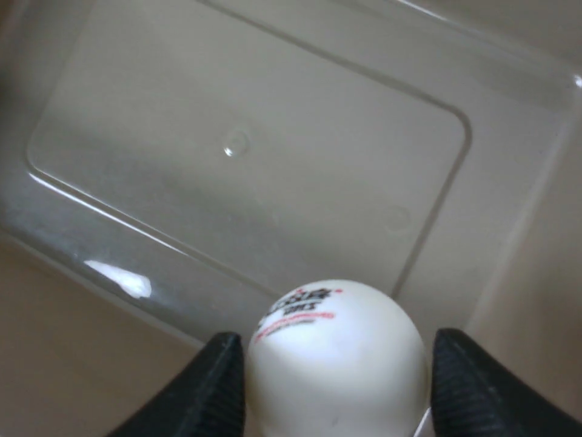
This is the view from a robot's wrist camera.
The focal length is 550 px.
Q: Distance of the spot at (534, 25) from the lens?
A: approximately 20.5 centimetres
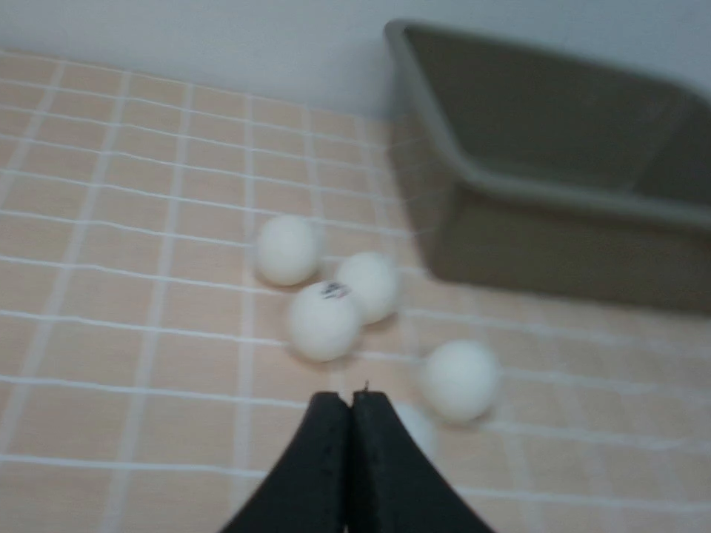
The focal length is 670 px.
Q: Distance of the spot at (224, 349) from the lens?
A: approximately 32.7 centimetres
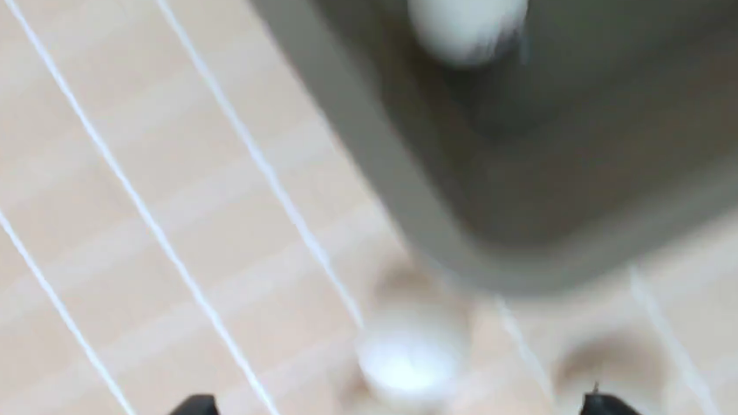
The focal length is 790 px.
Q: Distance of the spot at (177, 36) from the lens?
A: approximately 29.4 centimetres
